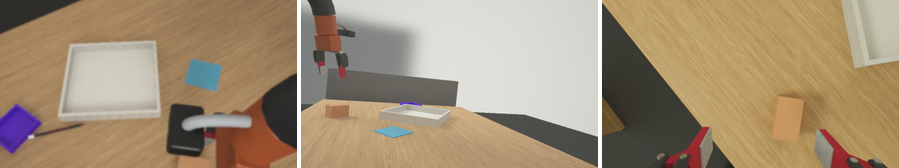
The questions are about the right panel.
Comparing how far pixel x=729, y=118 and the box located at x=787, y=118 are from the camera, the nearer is the box located at x=787, y=118.
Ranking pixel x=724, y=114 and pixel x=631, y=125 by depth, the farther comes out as pixel x=631, y=125.
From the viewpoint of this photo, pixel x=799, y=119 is 25.9 centimeters away.
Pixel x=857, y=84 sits 29.9 centimeters from the camera.
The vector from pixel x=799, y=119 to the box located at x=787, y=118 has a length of 1.9 centimeters.
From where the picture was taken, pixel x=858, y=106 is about 29.7 centimeters away.
